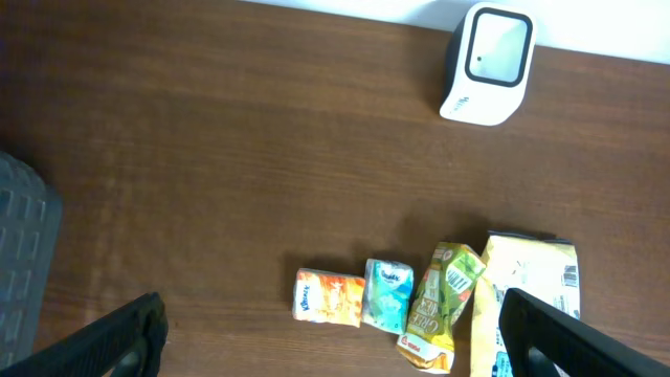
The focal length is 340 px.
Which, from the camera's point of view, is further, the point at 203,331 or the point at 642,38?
the point at 642,38

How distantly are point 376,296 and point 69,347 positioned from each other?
1.073 feet

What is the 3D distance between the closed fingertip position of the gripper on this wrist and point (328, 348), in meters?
0.321

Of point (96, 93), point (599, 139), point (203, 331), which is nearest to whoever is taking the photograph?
point (203, 331)

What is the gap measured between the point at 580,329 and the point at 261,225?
0.364 meters

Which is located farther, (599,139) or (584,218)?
(599,139)

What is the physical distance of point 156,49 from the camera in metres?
0.442

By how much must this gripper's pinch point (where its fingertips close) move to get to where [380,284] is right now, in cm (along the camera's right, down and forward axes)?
(4.9, 7.0, 27.6)

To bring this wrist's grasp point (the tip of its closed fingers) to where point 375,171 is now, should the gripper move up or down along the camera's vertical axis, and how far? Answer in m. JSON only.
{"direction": "up", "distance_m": 0.057}

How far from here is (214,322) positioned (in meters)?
0.376

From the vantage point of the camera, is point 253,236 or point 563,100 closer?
point 253,236

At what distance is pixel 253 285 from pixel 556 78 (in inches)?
20.09

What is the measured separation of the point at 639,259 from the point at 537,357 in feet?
1.679

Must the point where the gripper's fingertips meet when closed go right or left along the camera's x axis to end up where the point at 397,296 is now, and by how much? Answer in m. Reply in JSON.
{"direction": "right", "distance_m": 0.067}

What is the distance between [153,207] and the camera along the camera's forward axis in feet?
1.302

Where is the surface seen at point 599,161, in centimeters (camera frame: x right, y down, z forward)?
(36.8, -3.9, 47.1)

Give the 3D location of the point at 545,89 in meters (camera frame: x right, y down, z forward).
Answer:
(0.303, -0.145, 0.489)

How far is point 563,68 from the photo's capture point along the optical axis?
1.639ft

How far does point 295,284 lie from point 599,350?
1.070 ft

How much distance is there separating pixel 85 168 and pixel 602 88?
71.1cm

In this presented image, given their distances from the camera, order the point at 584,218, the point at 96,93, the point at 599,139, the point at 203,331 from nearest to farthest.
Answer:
the point at 203,331 < the point at 96,93 < the point at 584,218 < the point at 599,139

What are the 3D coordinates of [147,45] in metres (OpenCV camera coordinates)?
(-0.249, -0.189, 0.442)

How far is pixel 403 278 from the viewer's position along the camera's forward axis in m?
0.378

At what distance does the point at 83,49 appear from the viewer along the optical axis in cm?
43.2

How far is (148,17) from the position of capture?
45.2cm

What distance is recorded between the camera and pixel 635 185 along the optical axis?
469 mm

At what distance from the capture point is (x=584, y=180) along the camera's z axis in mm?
462
